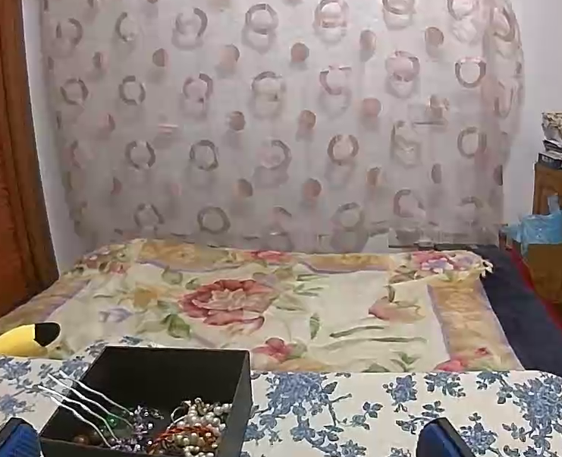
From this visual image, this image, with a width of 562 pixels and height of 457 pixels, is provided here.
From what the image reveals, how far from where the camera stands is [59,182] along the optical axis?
2.293 m

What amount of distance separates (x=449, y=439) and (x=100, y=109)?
2.379 meters

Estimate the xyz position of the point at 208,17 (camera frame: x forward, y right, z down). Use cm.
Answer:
(204.3, -31.2, -101.1)

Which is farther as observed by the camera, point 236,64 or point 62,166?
point 62,166

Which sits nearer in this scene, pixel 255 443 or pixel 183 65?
pixel 255 443

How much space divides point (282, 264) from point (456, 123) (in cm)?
117.1

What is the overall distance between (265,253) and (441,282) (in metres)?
0.595

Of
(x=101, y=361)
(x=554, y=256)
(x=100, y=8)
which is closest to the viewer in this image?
(x=101, y=361)

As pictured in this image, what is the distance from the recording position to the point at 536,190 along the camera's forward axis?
2.078m

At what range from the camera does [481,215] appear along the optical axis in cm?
213.8

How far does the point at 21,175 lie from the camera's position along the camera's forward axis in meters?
1.327

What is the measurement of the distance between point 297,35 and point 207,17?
1.406 ft

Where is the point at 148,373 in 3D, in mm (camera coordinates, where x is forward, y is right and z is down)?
(375, -113, 123)

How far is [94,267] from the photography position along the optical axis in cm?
141.4

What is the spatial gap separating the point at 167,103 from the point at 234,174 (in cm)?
47.6

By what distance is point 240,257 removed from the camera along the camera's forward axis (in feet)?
5.087

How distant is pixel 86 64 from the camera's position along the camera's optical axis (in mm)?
2120

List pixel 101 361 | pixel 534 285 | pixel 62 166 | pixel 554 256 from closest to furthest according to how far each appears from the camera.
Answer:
1. pixel 101 361
2. pixel 534 285
3. pixel 554 256
4. pixel 62 166

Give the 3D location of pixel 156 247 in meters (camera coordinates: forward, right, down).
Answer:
(1.575, -0.427, 0.060)

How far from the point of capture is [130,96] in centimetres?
215.7

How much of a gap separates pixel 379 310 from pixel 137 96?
1612 millimetres

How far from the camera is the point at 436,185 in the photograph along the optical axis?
214.4 cm

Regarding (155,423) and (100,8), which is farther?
(100,8)
